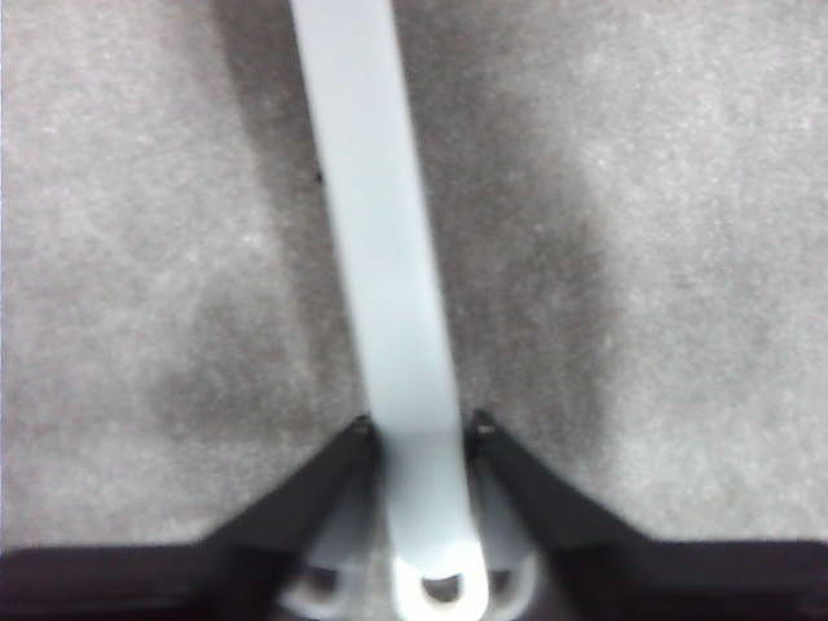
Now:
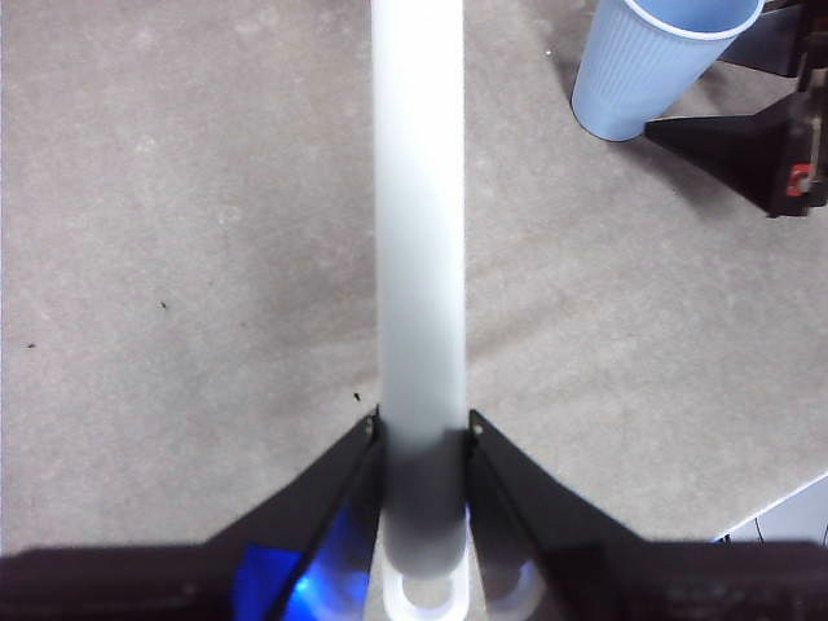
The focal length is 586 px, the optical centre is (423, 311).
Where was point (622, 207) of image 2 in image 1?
out of view
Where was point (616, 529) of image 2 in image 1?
on the gripper
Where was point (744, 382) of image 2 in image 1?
out of view
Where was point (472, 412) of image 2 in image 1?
on the gripper
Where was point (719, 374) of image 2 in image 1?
out of view
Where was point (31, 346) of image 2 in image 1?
out of view
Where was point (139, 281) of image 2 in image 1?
out of view
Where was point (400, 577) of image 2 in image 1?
moved
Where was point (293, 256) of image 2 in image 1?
[40, 278]
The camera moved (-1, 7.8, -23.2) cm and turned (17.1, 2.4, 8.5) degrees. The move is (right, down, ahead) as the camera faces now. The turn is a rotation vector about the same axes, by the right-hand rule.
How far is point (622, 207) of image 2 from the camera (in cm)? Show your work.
In image 1: out of view, so can't triangulate
Estimated depth ~ 38.1 cm
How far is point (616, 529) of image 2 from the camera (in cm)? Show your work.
In image 1: it moves with the camera, so can't triangulate
Estimated depth ~ 8.2 cm
